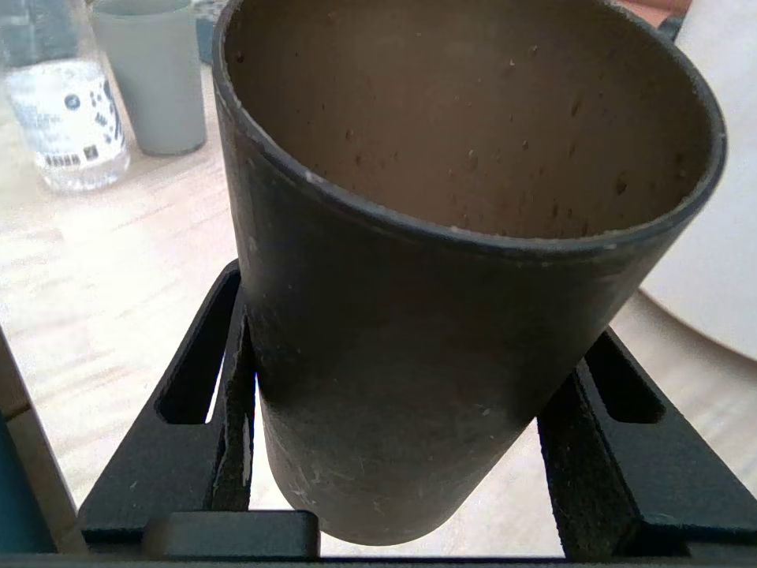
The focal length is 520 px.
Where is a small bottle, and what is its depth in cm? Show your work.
Pixel: (59, 110)
Endpoints: (10, 104), (105, 63)
Apparent size = sqrt((105 - 10)**2 + (104 - 63)**2) = 103 px
Real size ~ 7.4 cm
Distance from the camera = focal length * real size / apparent size = 520 * 7.4 / 103 = 37.4 cm
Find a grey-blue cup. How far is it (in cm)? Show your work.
Pixel: (154, 75)
Endpoints: (117, 80), (200, 71)
Apparent size = sqrt((200 - 117)**2 + (80 - 71)**2) = 83 px
Real size ~ 6.6 cm
Distance from the camera = focal length * real size / apparent size = 520 * 6.6 / 83 = 41.3 cm
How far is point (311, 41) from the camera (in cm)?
12.8
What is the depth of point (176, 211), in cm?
39.4
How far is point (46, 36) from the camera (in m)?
0.35
